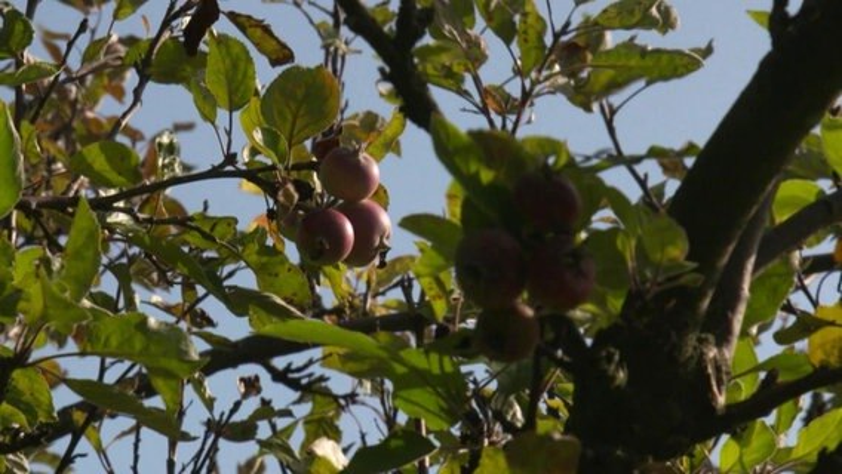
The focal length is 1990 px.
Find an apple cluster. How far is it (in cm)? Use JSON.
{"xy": [525, 267], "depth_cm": 115.9}
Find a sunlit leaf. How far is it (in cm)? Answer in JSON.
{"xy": [128, 406], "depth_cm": 147.4}
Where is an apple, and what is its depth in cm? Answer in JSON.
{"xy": [491, 267], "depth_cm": 113.0}
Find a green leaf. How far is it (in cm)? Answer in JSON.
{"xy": [630, 70], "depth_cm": 161.6}
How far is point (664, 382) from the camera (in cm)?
126.7
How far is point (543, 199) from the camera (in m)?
1.15
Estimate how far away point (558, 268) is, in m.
1.14
